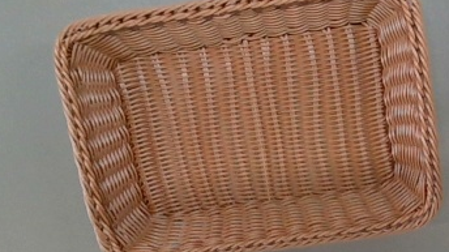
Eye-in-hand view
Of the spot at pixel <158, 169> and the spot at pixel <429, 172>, the spot at pixel <429, 172> is higher.
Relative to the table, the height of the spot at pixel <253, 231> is 1.7 inches.
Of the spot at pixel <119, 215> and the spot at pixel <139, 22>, the spot at pixel <139, 22> is higher.
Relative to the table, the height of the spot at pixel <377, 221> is 2.1 inches.
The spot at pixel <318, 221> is 1.7 inches above the table.
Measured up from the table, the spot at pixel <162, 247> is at 1.7 inches.
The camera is 20.9 inches above the table.
